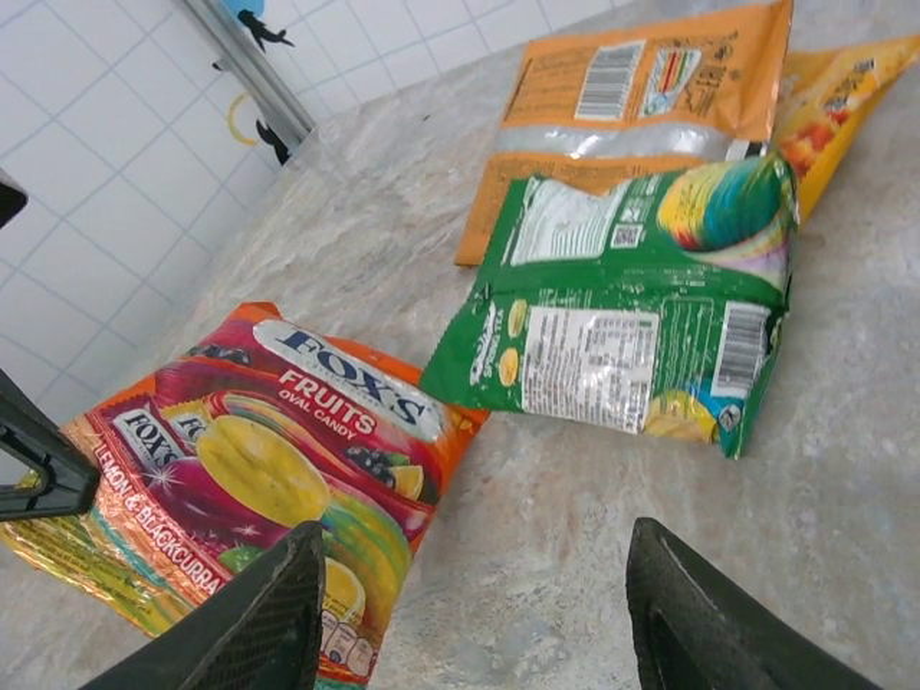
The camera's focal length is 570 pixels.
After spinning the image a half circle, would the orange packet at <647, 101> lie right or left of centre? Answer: left
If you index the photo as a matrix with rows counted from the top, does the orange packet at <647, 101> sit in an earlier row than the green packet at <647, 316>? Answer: yes
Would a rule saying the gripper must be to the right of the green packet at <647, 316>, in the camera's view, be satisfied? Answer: no
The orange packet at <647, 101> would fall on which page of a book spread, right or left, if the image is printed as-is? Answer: right
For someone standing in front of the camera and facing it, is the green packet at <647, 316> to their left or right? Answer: left
